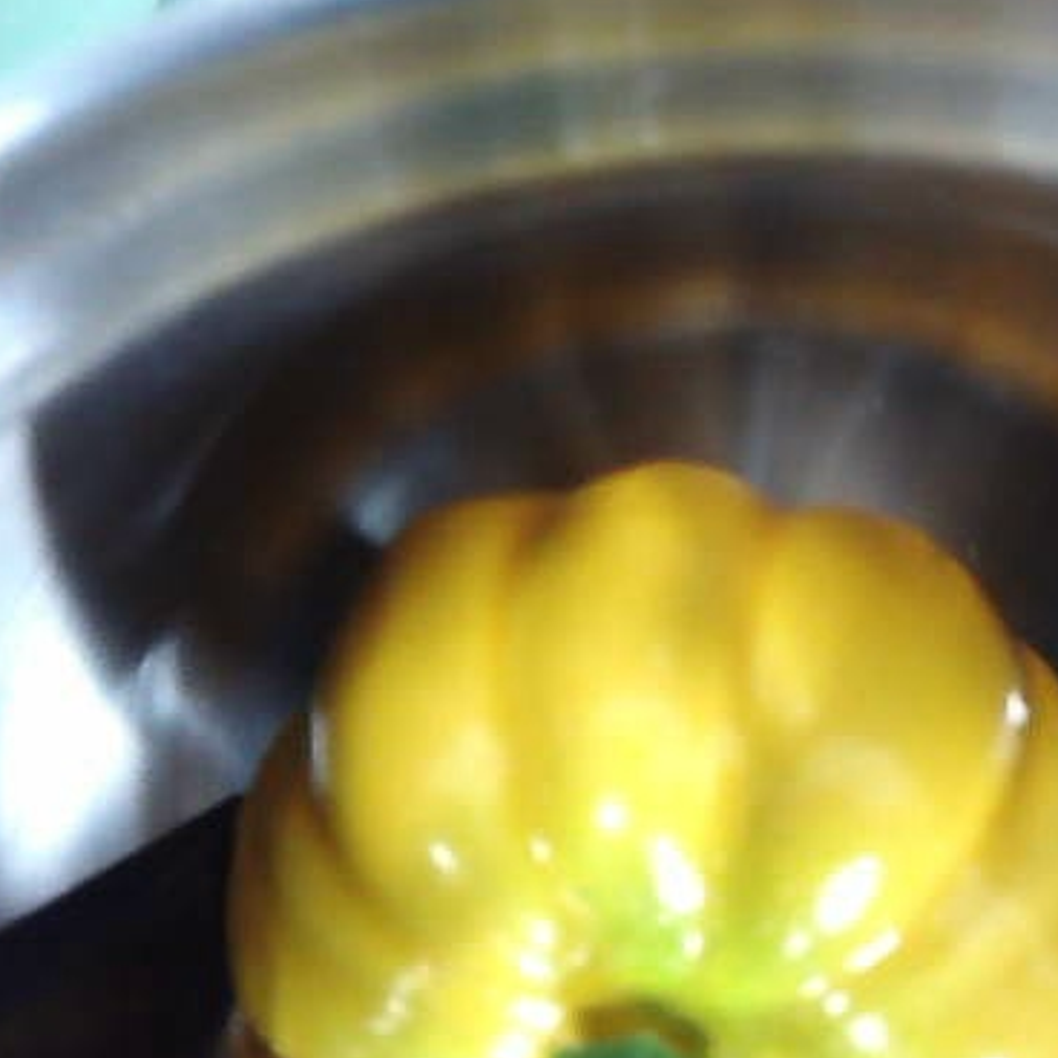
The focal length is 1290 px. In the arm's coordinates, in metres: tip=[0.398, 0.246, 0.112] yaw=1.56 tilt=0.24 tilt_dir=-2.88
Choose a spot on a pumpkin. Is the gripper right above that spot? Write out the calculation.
Pumpkin: pixel (697, 843)
Spot straight below the gripper: (691, 836)
Offset right in the image ≈ 0.002 m
Offset up in the image ≈ 0.016 m
Image right, in the arm's axes = (cos(yaw), sin(yaw)) = (cos(1.56), sin(1.56)) = (0.011, 1.000)
Image up, in the arm's axes = (-sin(yaw), cos(yaw)) = (-1.000, 0.011)
Move = offset right · image right + offset up · image up = 0.002 · (0.011, 1.000) + 0.016 · (-1.000, 0.011) = (-0.016, 0.002) m
New position = tip + move = (0.398, 0.246) + (-0.016, 0.002) = (0.382, 0.248) m
Distance to move = √((-0.016)² + 0.002²) = 0.016 m
Lined up (within 0.02 m)? 0.016 < 0.02, so yes
